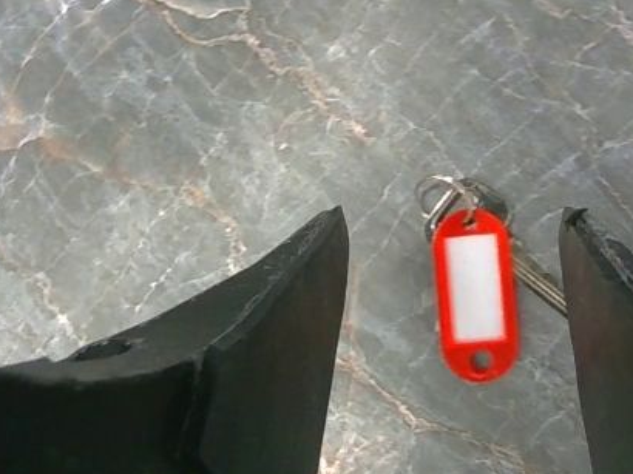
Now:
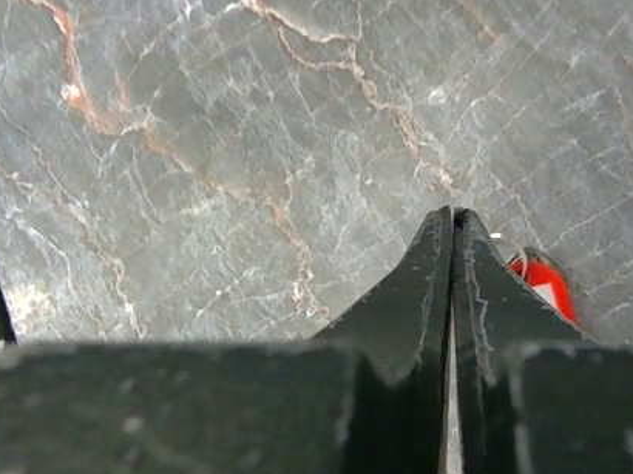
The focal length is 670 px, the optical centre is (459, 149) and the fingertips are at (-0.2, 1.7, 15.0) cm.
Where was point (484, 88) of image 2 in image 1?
[379, 36]
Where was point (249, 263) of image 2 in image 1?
[179, 249]
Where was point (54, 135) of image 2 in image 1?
out of view
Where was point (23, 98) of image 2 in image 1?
out of view
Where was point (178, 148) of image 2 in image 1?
[82, 151]
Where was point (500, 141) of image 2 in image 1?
[405, 83]
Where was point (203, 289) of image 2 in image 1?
[136, 284]
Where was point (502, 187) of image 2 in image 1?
[415, 128]
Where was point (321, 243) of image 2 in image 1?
[248, 215]
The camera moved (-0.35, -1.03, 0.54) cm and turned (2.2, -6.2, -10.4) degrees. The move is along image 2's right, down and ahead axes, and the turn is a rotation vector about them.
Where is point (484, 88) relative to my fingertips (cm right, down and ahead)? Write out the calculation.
Match in image 1: (379, 36)
Lens distortion: small
Without the rotation = (379, 36) rotated by (-2.2, 6.2, 10.4) degrees = (471, 57)
Shift in y = 57 - 88 = -31 px
Pixels from centre = 57 - 149 = -92 px
Depth = (focal length * move down - pixels from centre * move ahead) / shift = (670 * (-1.03) - (-92) * 0.54) / (-31) = (-690.1 - (-49.68)) / (-31) = -640.42 / (-31) = 20.7 cm
Right of the camera = (x - centre x) * depth / focal length = (484 - 459) * 20.7 / 670 = 0.8 cm
Down from the camera = (y - centre y) * depth / focal length = (88 - 149) * 20.7 / 670 = -1.9 cm
Offset = (right, down, depth) - fingertips = (0.8, -1.9, 20.7) - (-0.2, 1.7, 15.0) = (1.0, -3.6, 5.7) cm
Would the fingertips close on that exact spot? no
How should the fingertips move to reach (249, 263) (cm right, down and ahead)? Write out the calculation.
Match in image 1: (179, 249)
Lens distortion: small
Without the rotation = (179, 249) rotated by (-2.2, 6.2, 10.4) degrees = (244, 227)
Shift in y = 227 - 263 = -36 px
Pixels from centre = 227 - 149 = 78 px
Depth = (focal length * move down - pixels from centre * move ahead) / shift = (670 * (-1.03) - 78 * 0.54) / (-36) = (-690.1 - 42.12) / (-36) = -732.22 / (-36) = 20.3 cm
Right of the camera = (x - centre x) * depth / focal length = (249 - 459) * 20.3 / 670 = -6.4 cm
Down from the camera = (y - centre y) * depth / focal length = (263 - 149) * 20.3 / 670 = 3.5 cm
Offset = (right, down, depth) - fingertips = (-6.4, 3.5, 20.3) - (-0.2, 1.7, 15.0) = (-6.2, 1.8, 5.3) cm
Would the fingertips close on that exact spot? no
